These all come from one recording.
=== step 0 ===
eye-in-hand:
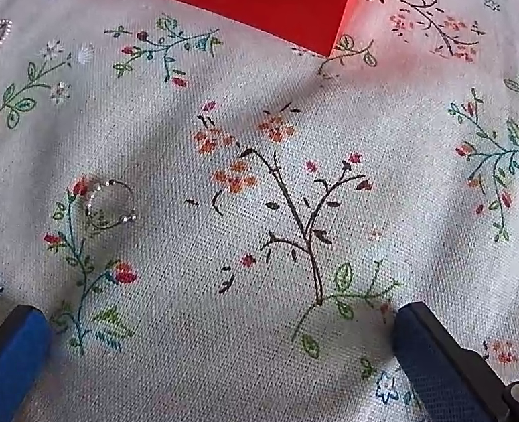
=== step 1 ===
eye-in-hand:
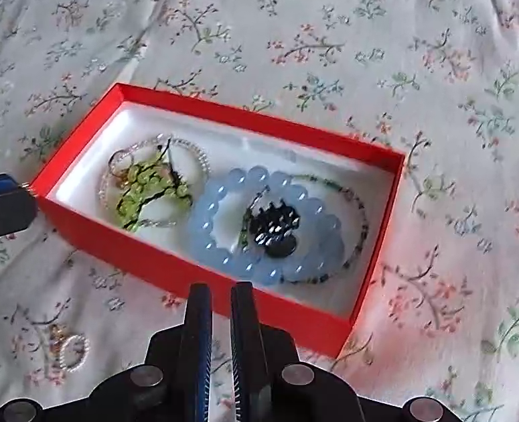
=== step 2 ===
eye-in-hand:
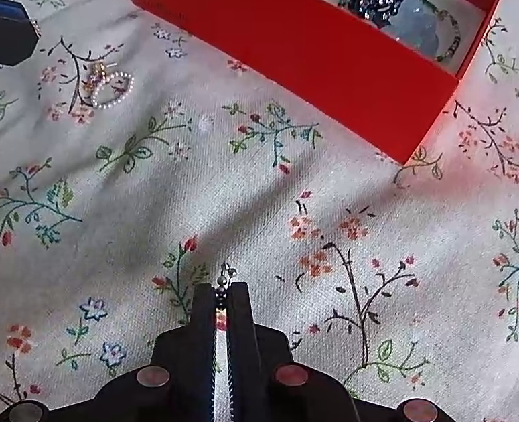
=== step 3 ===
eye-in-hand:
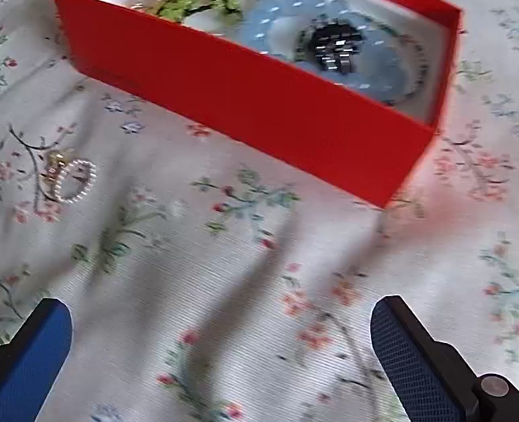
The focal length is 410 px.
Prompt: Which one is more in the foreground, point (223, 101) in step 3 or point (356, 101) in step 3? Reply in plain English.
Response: It looks like point (356, 101) in step 3 is nearer.

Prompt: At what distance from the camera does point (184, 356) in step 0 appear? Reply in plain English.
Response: I'd say 10.0 cm.

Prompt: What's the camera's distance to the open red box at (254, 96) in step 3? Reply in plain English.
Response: Its depth is about 15.8 cm.

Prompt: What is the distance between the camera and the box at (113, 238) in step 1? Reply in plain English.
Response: It's 18.9 cm away.

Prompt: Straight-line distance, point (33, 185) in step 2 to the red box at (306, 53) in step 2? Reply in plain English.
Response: Around 13.0 cm.

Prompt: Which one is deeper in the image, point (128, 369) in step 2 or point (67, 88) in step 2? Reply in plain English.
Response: Point (67, 88) in step 2.

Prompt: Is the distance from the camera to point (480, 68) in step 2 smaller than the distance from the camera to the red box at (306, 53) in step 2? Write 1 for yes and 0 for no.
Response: 0

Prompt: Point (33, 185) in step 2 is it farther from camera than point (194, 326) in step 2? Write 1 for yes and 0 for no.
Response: 1

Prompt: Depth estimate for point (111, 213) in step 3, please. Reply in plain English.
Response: Roughly 16.6 cm.

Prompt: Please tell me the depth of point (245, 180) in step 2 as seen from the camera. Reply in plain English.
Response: Estimated at 16.3 cm.

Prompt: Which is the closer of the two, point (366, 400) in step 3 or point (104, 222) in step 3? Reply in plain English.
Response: That's point (366, 400) in step 3.

